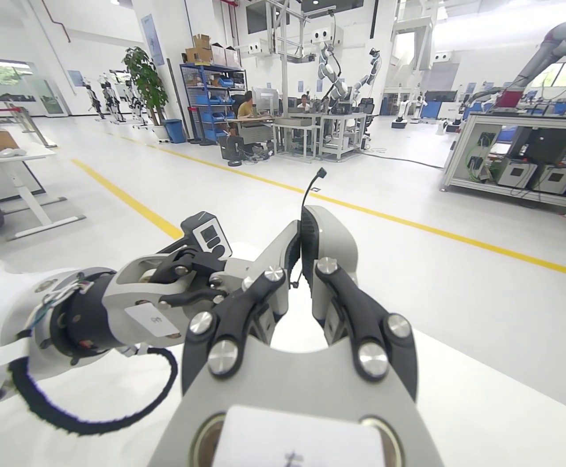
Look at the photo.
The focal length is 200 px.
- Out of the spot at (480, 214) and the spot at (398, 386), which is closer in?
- Looks like the spot at (398, 386).
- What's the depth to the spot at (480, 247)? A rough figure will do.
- It's 1.7 m away.
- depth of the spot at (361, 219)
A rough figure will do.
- About 2.1 m from the camera.
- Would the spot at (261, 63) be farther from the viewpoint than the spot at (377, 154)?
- yes
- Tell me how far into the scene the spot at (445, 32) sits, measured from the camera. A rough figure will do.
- Close to 6.0 m.
